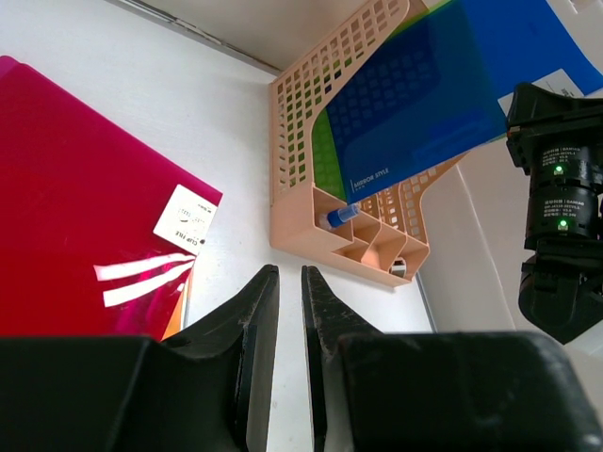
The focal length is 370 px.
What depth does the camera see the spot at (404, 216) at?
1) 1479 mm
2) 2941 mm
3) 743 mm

3)

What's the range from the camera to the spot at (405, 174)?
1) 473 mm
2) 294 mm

1)

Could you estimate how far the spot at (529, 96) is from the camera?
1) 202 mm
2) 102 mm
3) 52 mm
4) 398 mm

4)

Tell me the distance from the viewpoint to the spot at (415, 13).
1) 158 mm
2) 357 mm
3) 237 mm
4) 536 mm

4)

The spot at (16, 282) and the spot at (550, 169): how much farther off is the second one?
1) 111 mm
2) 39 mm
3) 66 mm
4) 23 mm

3)

